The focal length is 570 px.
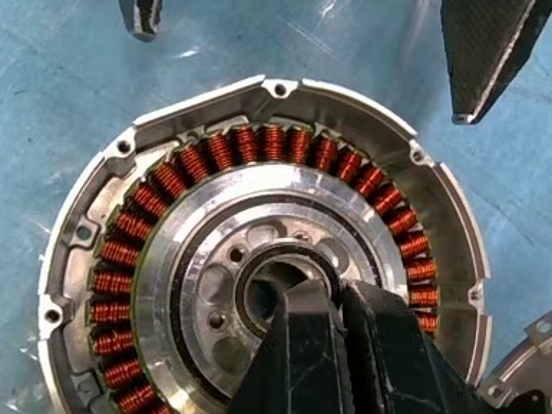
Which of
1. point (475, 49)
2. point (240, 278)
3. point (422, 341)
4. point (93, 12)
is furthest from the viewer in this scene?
point (93, 12)

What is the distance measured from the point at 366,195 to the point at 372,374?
6.0 centimetres

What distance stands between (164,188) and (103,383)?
0.04 metres

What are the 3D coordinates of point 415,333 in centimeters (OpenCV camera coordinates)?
(1.9, 1.7, 7.7)

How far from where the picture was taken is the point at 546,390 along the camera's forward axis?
0.354ft

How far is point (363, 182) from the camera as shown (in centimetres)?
12.3

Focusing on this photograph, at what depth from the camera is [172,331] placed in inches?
4.28

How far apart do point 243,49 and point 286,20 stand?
0.02 metres

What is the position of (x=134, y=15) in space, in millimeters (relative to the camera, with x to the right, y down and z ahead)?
(-24, -32, 95)

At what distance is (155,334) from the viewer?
0.356ft

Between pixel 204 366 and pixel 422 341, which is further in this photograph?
pixel 204 366

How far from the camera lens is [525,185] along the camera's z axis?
0.18 meters

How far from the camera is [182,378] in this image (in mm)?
108

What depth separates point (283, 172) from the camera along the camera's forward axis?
0.12 meters

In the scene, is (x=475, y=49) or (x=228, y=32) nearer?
(x=475, y=49)

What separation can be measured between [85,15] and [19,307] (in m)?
0.08

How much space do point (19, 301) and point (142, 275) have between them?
0.143 feet

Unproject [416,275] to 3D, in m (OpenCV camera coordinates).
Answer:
(0.031, 0.015, 0.124)

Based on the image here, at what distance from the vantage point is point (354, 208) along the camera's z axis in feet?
0.40

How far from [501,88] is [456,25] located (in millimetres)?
20

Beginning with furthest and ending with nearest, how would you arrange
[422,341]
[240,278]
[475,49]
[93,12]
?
1. [93,12]
2. [475,49]
3. [240,278]
4. [422,341]

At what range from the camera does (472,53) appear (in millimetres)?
124

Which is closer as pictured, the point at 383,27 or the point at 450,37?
the point at 450,37
